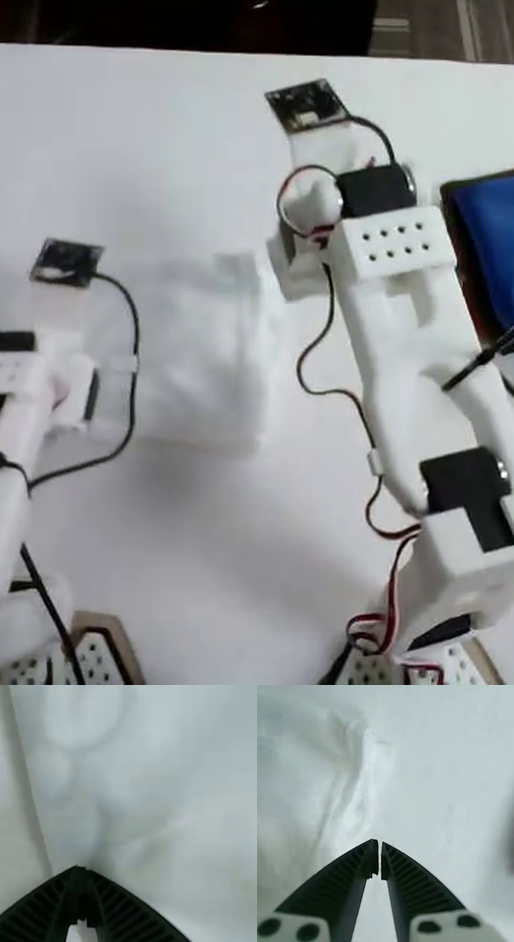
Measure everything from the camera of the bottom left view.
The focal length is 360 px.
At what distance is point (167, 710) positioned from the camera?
0.12 m

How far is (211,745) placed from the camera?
0.395 ft

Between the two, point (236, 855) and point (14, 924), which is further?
point (236, 855)

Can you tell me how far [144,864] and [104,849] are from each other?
0.60 inches

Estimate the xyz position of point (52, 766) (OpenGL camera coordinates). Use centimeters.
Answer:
(-2.6, 1.6, -12.0)

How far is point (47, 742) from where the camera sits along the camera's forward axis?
0.12 meters

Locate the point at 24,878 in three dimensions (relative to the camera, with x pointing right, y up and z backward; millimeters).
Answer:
(-38, -24, -129)

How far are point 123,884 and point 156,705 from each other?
63 mm

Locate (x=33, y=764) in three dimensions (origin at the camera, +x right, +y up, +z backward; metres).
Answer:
(-0.032, 0.017, -0.120)

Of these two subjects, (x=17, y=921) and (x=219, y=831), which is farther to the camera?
(x=219, y=831)

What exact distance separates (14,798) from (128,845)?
43 mm

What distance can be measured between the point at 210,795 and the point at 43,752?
5.9 centimetres

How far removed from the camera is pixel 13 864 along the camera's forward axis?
0.13 meters

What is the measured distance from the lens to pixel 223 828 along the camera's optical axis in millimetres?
127

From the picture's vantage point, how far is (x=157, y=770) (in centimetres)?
12.1

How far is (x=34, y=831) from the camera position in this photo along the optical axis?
4.91 inches

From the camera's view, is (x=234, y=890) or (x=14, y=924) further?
(x=234, y=890)

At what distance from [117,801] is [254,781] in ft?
0.15

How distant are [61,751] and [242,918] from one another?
0.09 m

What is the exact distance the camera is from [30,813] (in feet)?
0.41

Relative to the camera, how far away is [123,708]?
0.383 feet
